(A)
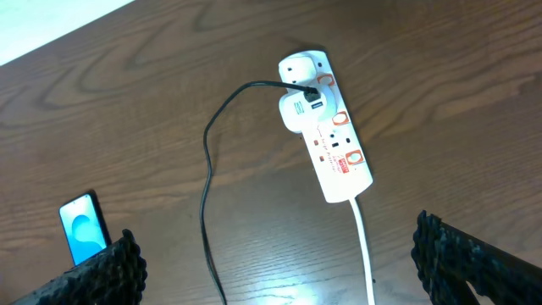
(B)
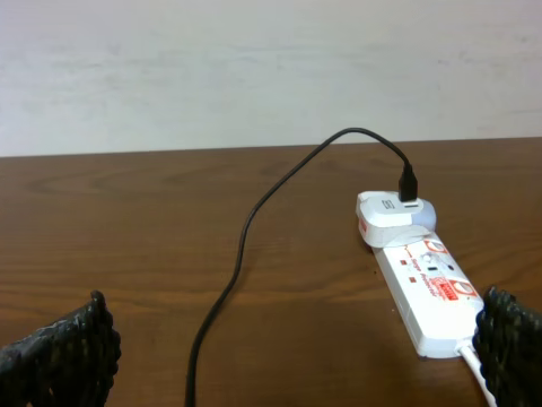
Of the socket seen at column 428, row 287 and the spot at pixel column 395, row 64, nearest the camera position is the socket seen at column 428, row 287.
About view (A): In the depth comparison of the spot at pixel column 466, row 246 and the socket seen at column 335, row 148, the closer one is the spot at pixel column 466, row 246.
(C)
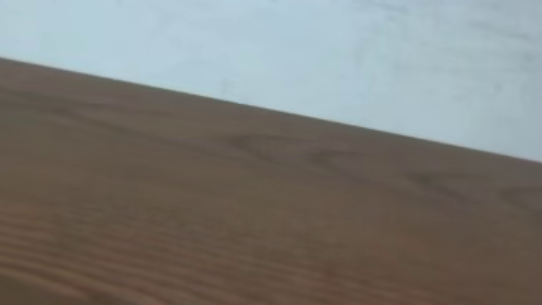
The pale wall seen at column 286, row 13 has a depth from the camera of 0.571 m.
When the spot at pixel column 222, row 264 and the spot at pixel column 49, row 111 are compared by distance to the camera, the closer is the spot at pixel column 222, row 264.
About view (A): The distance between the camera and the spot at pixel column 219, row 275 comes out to 0.407 m.
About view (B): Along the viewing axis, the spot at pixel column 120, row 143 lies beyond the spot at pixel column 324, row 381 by 0.355 m.
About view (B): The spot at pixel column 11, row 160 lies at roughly 0.617 m from the camera.
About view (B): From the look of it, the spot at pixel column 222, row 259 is 0.376 m from the camera.
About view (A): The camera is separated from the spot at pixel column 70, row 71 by 0.489 m.
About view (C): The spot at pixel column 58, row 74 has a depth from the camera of 0.597 m.
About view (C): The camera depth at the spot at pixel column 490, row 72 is 0.593 m.
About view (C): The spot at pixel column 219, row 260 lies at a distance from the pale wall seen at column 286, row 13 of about 0.313 m.
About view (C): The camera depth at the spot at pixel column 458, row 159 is 0.599 m.
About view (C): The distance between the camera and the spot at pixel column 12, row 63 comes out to 0.599 m.
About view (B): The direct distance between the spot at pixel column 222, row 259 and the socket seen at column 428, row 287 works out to 0.196 m.
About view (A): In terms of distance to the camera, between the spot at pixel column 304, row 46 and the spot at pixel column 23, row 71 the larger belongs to the spot at pixel column 23, row 71.
